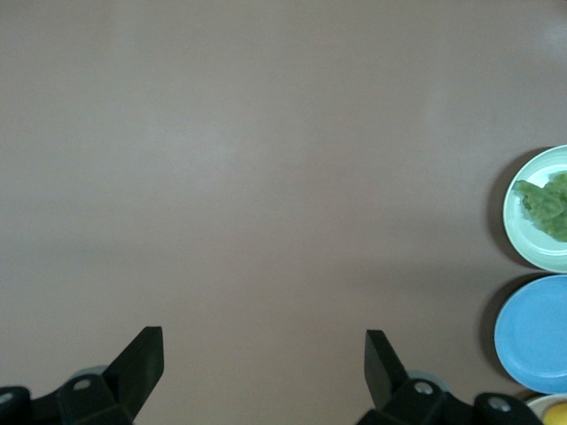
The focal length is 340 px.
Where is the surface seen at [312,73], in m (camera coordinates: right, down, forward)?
(0.041, -0.230, 0.548)

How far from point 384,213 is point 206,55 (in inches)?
15.29

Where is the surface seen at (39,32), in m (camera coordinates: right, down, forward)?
(-0.410, -0.306, 0.567)

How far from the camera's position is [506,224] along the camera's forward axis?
53.4 centimetres

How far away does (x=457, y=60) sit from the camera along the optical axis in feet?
1.749

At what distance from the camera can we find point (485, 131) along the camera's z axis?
54.0cm

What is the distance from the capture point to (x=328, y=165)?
0.560 metres

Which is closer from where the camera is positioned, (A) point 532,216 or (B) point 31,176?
(A) point 532,216

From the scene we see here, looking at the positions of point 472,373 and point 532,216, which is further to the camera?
point 472,373

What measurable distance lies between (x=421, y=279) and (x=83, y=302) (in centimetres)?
58.8

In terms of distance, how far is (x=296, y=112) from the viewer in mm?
555

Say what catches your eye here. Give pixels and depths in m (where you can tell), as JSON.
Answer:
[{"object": "lemon", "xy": [556, 414]}, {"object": "lettuce", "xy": [547, 202], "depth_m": 0.529}, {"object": "mint plate", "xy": [517, 222], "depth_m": 0.543}]

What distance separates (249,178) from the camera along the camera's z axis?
0.569 metres

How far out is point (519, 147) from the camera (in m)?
0.539

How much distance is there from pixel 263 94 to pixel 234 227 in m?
0.225

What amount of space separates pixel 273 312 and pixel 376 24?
49.7 cm

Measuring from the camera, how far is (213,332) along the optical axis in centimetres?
59.7
